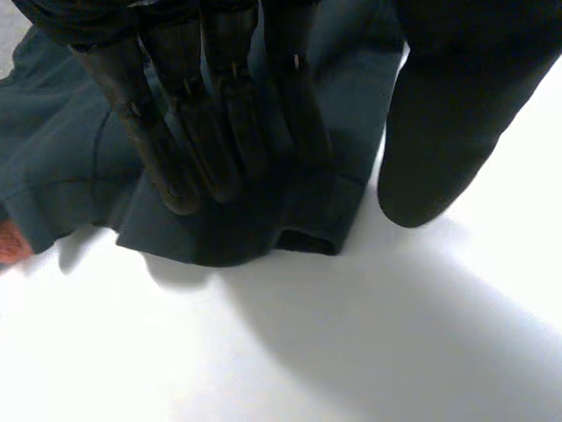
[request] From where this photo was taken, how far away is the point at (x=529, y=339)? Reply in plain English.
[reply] Somewhere near 19.9 centimetres.
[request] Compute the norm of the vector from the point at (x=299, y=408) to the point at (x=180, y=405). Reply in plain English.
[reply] I'd say 8.0 centimetres.
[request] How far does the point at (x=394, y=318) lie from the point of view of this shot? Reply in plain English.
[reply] Around 22.1 centimetres.
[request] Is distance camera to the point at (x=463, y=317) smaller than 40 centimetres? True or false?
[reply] true
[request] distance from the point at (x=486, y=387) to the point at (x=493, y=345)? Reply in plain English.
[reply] Roughly 2.4 centimetres in a straight line.
